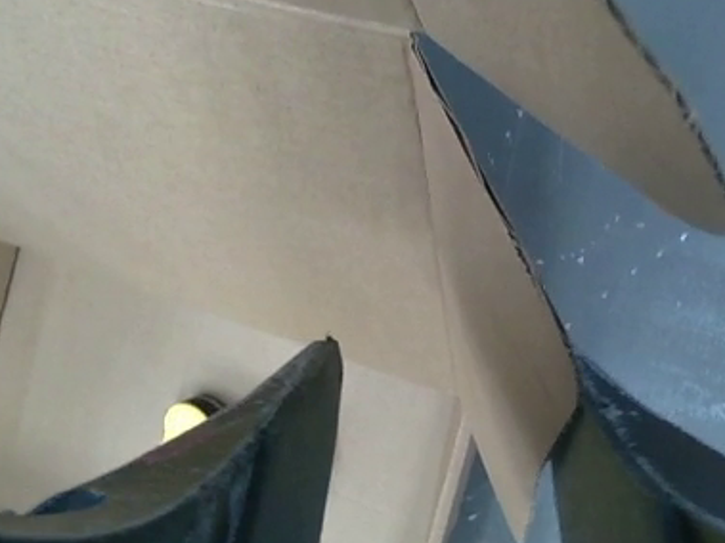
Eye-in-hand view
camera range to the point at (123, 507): 7 centimetres.
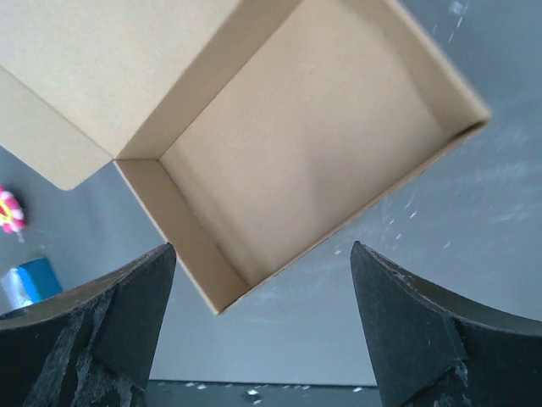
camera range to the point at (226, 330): 37 centimetres.
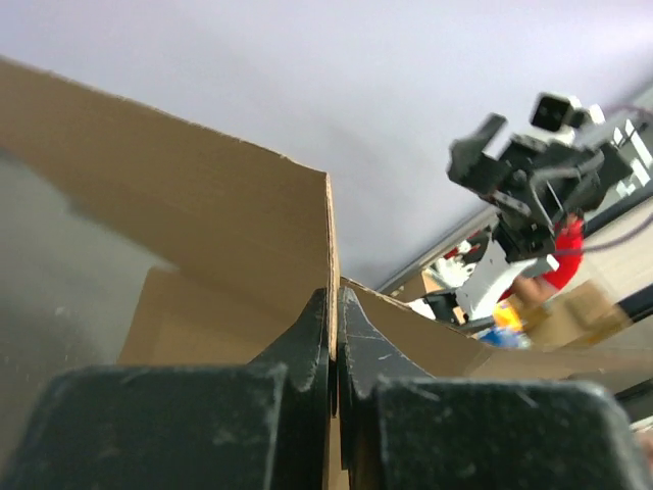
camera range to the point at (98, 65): 68 centimetres.
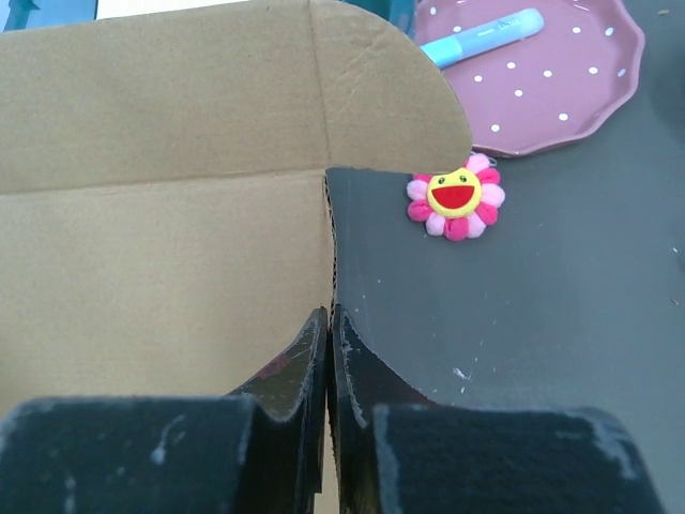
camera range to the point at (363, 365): 9 centimetres.
